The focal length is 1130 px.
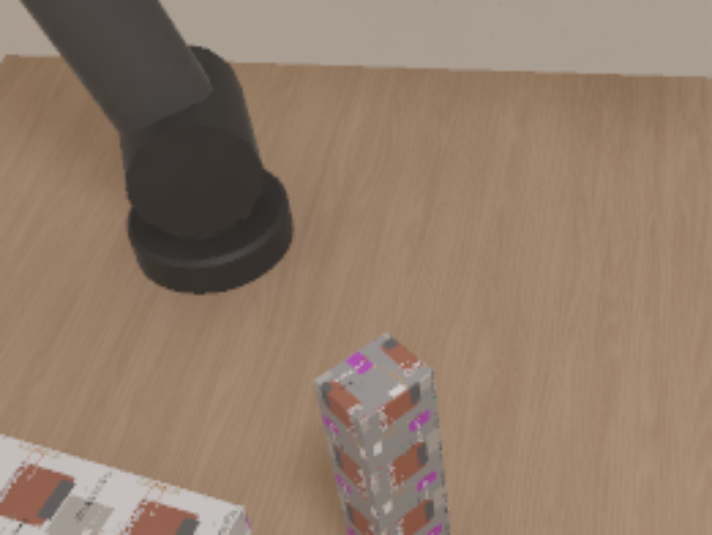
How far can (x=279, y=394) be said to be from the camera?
78.0 cm

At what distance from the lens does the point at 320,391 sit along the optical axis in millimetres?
547

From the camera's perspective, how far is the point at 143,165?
0.778m

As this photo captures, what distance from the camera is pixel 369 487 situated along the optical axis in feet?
1.844

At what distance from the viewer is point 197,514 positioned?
68.3cm

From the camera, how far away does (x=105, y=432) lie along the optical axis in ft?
2.537
